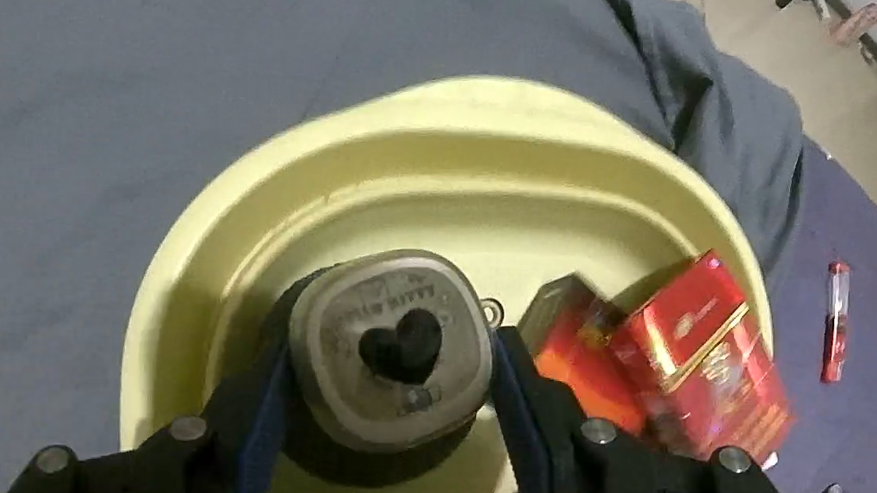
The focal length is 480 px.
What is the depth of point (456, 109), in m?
0.150
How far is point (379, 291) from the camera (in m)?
0.103
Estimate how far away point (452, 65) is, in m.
0.192
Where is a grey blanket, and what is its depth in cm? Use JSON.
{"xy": [124, 19], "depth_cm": 17.8}
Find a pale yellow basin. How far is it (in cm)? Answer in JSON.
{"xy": [474, 119], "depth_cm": 15.0}
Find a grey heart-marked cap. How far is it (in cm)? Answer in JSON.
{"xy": [392, 348], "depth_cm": 9.4}
